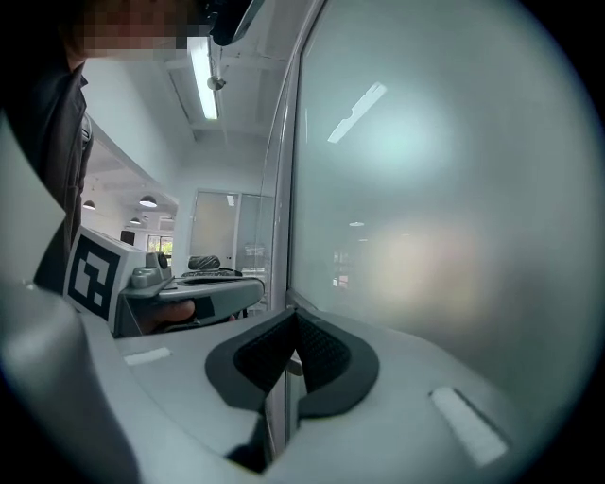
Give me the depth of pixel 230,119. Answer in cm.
213.0 cm

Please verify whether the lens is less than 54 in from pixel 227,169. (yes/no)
no

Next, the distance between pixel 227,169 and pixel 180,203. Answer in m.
1.279 m

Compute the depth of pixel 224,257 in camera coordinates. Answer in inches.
111.1 in

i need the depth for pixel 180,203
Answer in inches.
98.6 in

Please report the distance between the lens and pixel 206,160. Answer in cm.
259.4 cm

